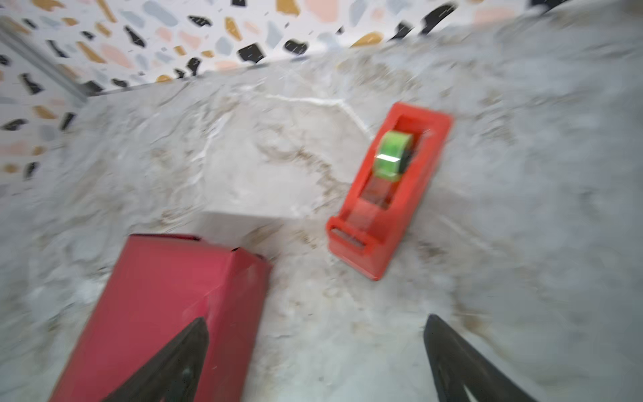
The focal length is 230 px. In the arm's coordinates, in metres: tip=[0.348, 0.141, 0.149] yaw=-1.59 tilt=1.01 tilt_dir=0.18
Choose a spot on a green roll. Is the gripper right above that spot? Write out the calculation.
Green roll: pixel (393, 154)
Where the gripper would land: (357, 330)
Offset right in the image ~ 0.052 m
Offset up in the image ~ 0.121 m
Image right, in the arm's axes = (cos(yaw), sin(yaw)) = (cos(-1.59), sin(-1.59)) = (-0.019, -1.000)
Image up, in the arm's axes = (-sin(yaw), cos(yaw)) = (1.000, -0.019)
Move = offset right * image right + offset up * image up = 0.052 * (-0.019, -1.000) + 0.121 * (1.000, -0.019) = (0.120, -0.054) m
Goal = tip + move = (0.348, 0.141) + (0.120, -0.054) = (0.468, 0.087) m
Length of the move = sqrt(0.120**2 + (-0.054)**2) = 0.132 m
Lined up (within 0.02 m)? 0.132 >= 0.02, so no
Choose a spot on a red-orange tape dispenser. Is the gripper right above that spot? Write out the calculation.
Red-orange tape dispenser: pixel (385, 187)
Where the gripper would land: (357, 330)
Offset right in the image ~ 0.042 m
Offset up in the image ~ 0.100 m
Image right, in the arm's axes = (cos(yaw), sin(yaw)) = (cos(-1.59), sin(-1.59)) = (-0.019, -1.000)
Image up, in the arm's axes = (-sin(yaw), cos(yaw)) = (1.000, -0.019)
Move = offset right * image right + offset up * image up = 0.042 * (-0.019, -1.000) + 0.100 * (1.000, -0.019) = (0.099, -0.044) m
Goal = tip + move = (0.348, 0.141) + (0.099, -0.044) = (0.447, 0.097) m
Length of the move = sqrt(0.099**2 + (-0.044)**2) = 0.108 m
Lined up (within 0.02 m)? 0.108 >= 0.02, so no
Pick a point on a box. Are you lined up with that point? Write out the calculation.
Box: pixel (166, 313)
Where the gripper would land: (357, 330)
Offset right in the image ~ -0.141 m
Offset up in the image ~ 0.011 m
Image right, in the arm's axes = (cos(yaw), sin(yaw)) = (cos(-1.59), sin(-1.59)) = (-0.019, -1.000)
Image up, in the arm's axes = (-sin(yaw), cos(yaw)) = (1.000, -0.019)
Move = offset right * image right + offset up * image up = -0.141 * (-0.019, -1.000) + 0.011 * (1.000, -0.019) = (0.014, 0.141) m
Goal = tip + move = (0.348, 0.141) + (0.014, 0.141) = (0.362, 0.282) m
Length of the move = sqrt(0.014**2 + 0.141**2) = 0.142 m
Lined up (within 0.02 m)? 0.142 >= 0.02, so no
